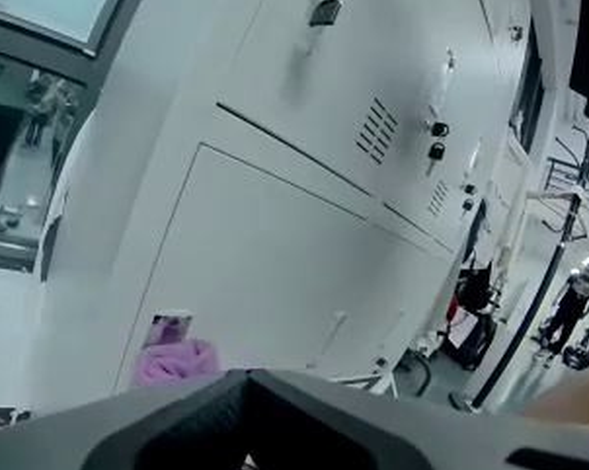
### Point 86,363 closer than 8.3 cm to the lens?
No

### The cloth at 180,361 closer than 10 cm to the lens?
No

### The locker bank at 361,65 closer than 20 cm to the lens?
No

